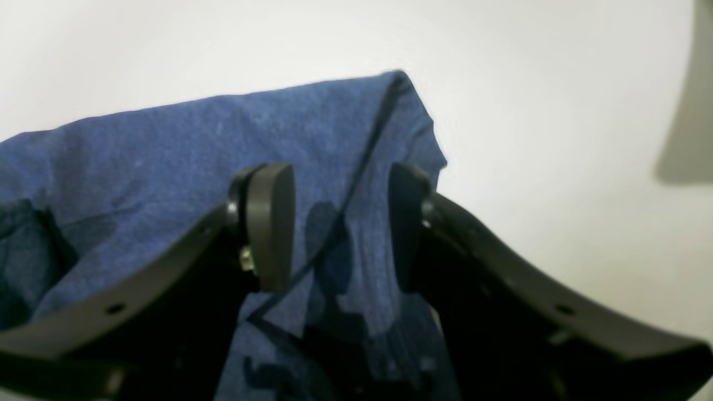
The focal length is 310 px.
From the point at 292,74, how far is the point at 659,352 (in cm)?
18.9

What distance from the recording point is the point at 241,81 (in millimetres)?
187

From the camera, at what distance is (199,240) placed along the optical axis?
0.244 feet

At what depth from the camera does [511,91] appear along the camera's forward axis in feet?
0.538

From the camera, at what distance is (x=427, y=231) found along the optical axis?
81 mm

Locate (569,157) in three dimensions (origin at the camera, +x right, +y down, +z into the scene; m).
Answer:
(0.110, -0.022, 0.157)

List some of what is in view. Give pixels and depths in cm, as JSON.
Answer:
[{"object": "shirt", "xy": [184, 150], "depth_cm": 18.1}]

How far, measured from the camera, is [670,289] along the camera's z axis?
0.474 feet

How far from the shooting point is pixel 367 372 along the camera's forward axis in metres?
0.154

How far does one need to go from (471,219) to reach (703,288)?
154 millimetres

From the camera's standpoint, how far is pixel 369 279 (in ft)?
0.524

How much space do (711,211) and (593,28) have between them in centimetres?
10.9

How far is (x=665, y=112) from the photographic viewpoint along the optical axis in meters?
0.153

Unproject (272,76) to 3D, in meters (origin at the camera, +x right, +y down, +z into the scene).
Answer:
(-0.051, -0.075, 0.184)

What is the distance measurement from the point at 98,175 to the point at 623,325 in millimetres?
248
